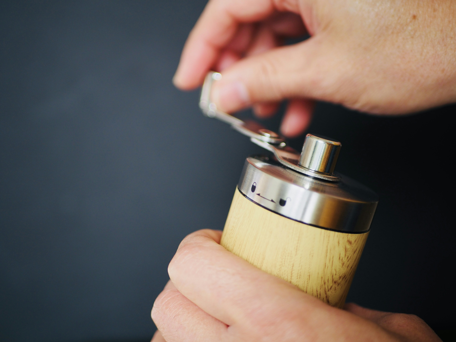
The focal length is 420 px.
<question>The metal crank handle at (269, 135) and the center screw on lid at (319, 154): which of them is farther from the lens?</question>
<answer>the metal crank handle</answer>
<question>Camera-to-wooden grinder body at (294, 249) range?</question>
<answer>138 mm</answer>
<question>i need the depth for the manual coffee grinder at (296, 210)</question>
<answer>136 mm</answer>
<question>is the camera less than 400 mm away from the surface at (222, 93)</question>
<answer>yes</answer>
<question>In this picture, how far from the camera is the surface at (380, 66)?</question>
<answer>198 mm</answer>
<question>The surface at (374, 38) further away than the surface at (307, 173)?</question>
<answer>yes</answer>
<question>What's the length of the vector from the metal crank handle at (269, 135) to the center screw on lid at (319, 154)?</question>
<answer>35 mm</answer>
